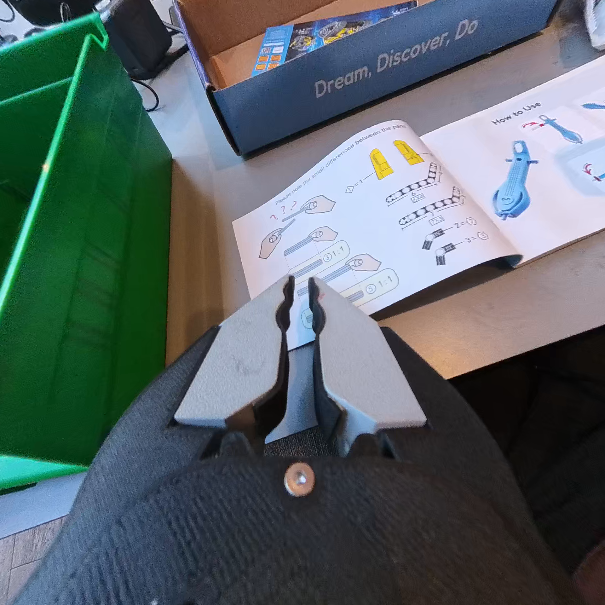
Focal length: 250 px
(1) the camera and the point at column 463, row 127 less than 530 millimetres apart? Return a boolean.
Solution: true
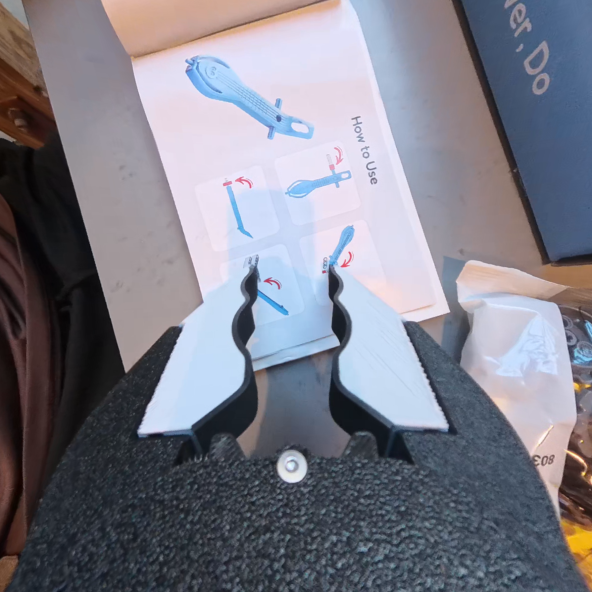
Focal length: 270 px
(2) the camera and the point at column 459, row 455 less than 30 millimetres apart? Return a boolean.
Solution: false
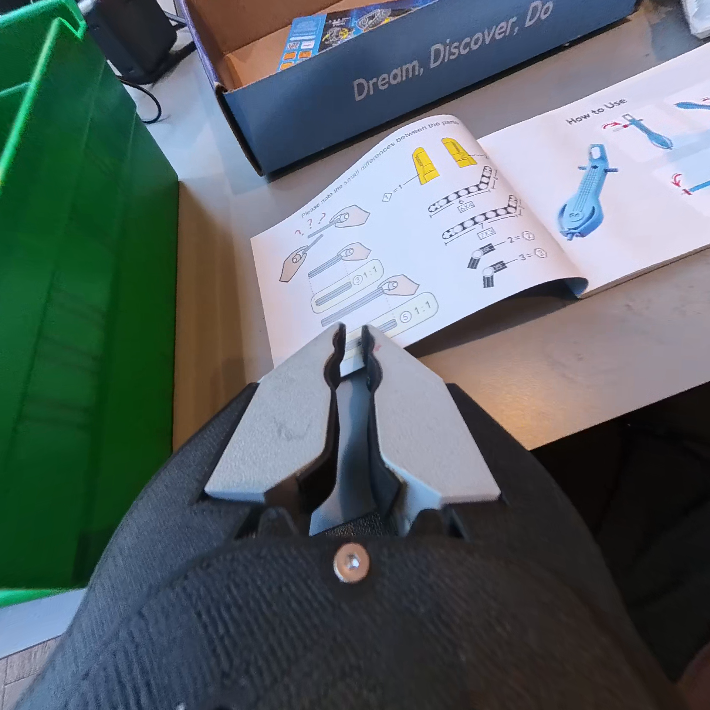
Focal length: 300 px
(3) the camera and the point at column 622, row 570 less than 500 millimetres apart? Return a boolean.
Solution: true
